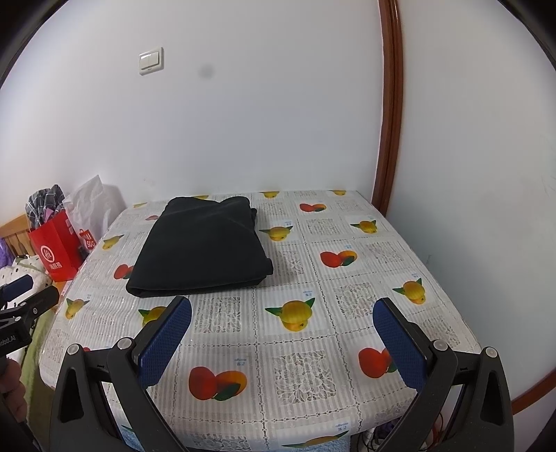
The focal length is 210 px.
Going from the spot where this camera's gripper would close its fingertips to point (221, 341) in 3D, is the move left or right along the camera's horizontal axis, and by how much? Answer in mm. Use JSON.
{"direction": "left", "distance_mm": 97}

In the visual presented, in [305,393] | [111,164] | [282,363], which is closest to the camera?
[305,393]

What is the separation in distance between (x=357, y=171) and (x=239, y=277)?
0.617m

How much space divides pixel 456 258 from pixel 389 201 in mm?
382

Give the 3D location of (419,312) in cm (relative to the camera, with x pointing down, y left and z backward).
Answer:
(13.9, -25.9, -32.9)

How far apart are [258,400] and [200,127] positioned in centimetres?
72.5

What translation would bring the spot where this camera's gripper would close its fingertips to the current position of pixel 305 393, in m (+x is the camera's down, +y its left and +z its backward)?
(0.178, -0.032, -0.112)

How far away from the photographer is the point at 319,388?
0.807 ft

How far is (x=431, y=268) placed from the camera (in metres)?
0.548

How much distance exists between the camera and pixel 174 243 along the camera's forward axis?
0.410 meters

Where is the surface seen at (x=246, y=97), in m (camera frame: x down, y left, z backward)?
(-0.441, 0.110, -0.561)

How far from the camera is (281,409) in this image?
0.222 meters

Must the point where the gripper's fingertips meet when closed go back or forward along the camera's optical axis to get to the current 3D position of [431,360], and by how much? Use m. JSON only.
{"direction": "back", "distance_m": 0.074}

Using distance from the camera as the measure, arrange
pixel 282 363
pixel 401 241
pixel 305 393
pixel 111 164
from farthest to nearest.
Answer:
pixel 111 164
pixel 401 241
pixel 282 363
pixel 305 393

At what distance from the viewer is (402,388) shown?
221mm

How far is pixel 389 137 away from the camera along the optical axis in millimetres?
632

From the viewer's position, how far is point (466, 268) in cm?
40.2

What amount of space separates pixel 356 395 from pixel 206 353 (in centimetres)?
23.2

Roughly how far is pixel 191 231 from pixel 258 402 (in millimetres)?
356

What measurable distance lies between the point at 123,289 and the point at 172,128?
0.521m

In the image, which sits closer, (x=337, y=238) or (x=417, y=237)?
(x=337, y=238)

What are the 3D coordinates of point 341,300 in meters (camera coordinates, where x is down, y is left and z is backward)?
(0.112, -0.109, -0.369)

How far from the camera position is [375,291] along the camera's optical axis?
37.9 cm

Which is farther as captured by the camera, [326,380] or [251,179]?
[251,179]

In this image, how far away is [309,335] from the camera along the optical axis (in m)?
0.320

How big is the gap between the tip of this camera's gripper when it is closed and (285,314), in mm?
240

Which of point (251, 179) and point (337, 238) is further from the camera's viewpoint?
point (251, 179)
